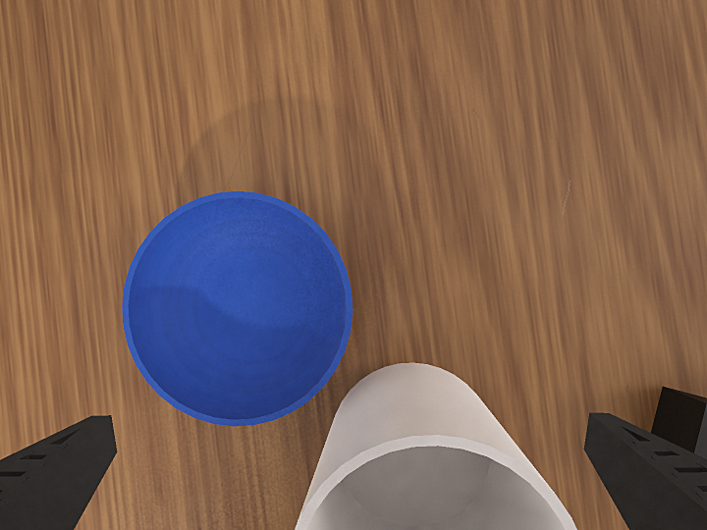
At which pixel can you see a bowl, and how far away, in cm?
(237, 308), 24.6 cm

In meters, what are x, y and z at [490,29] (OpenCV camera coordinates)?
(0.070, -0.121, 0.246)

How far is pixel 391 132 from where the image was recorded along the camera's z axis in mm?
248

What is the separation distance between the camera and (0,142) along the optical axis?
0.26 m

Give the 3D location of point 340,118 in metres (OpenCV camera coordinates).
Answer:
(-0.007, -0.076, 0.249)

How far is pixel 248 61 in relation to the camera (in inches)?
9.97

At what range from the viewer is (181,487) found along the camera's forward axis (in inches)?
9.83

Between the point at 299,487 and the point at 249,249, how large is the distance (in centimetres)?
12.5

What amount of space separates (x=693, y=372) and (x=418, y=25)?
0.728ft

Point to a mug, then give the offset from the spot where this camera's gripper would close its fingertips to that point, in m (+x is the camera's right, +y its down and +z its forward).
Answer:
(424,473), offset (0.036, 0.066, 0.131)

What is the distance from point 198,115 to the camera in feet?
0.83

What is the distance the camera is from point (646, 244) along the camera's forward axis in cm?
23.8

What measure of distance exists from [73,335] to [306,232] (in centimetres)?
14.1

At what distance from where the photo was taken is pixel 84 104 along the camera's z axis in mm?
259

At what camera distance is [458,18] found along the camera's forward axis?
0.810ft

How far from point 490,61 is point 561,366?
159 millimetres
